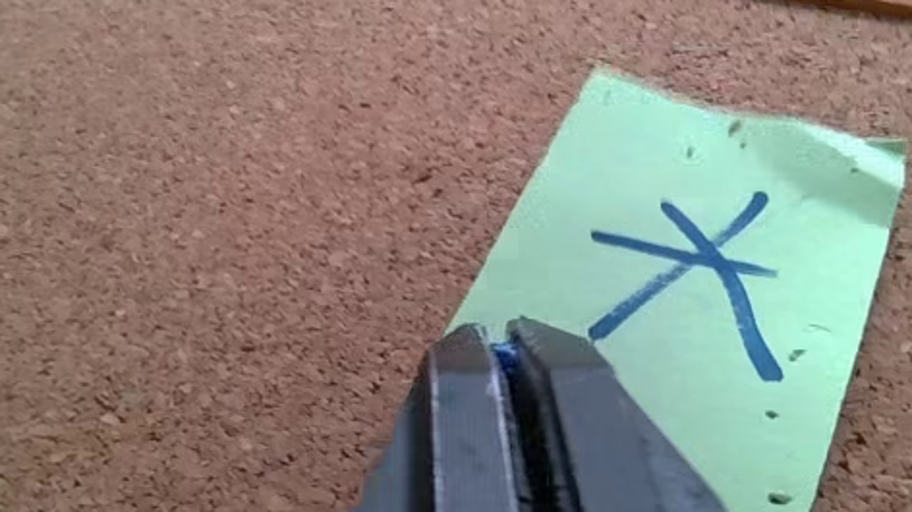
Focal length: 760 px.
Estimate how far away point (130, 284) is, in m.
0.12
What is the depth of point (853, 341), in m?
0.10
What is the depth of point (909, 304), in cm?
10.7
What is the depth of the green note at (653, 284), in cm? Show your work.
True size ≈ 5.3 cm
Endpoints: (500, 238), (857, 345)
Size in the image = √((857 − 500)² + (345 − 238)²) = 373 px
Depth = focal length × true size / size in the image = 760 × 5.3 / 373 = 10.8 cm
